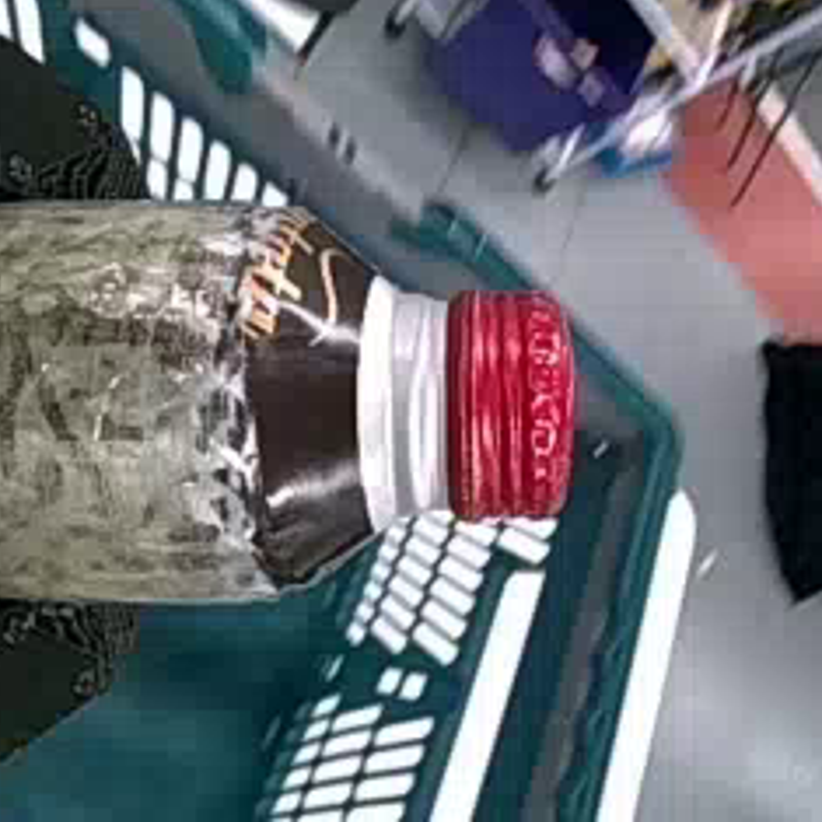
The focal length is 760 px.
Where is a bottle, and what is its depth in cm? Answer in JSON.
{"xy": [138, 400], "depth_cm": 11.7}
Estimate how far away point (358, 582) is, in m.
0.506
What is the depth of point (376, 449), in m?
0.125
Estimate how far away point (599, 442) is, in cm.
40.9
